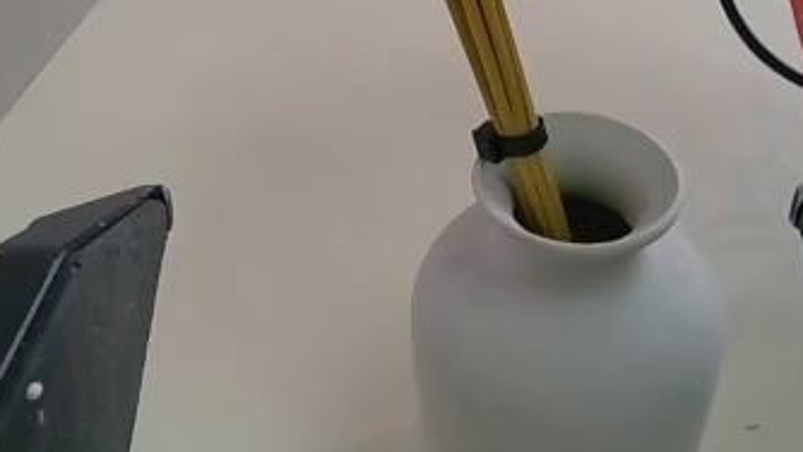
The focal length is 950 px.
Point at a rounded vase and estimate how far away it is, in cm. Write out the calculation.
Location: (561, 405)
Opposite edges: (417, 370), (720, 370)
Span in pixels = 720 - 417 = 303 px
Physical span ≈ 7.1 cm
Distance from the camera = focal length * physical span / span in pixels = 950 * 7.1 / 303 = 22.3 cm
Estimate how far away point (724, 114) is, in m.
0.43
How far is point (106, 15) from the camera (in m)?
0.54
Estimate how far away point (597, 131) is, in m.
0.23
